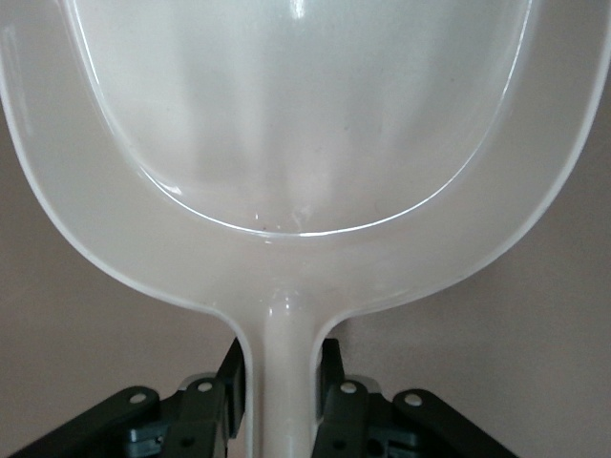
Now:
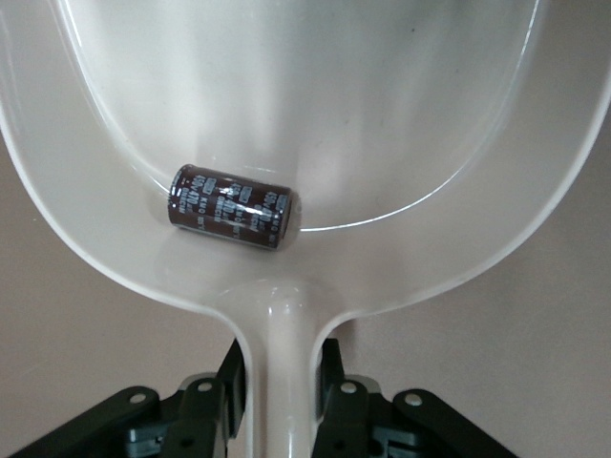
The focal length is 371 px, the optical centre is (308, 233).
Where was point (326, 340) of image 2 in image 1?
on the gripper
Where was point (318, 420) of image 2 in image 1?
moved
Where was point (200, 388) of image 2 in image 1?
on the gripper
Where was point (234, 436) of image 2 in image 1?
on the gripper
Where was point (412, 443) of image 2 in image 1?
on the gripper
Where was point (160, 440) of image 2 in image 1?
on the gripper
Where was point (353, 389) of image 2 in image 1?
on the gripper
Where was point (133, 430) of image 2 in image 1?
on the gripper
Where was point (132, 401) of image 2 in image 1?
on the gripper
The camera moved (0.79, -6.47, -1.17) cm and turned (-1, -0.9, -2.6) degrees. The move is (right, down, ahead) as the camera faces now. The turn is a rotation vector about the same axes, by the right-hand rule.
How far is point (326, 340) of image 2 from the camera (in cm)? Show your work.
Same point in image 1: it moves with the camera, so can't triangulate
Depth by eye ≈ 15.7 cm
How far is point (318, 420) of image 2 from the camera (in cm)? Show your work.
Same point in image 1: it moved, so can't triangulate
Depth by eye ≈ 13.3 cm
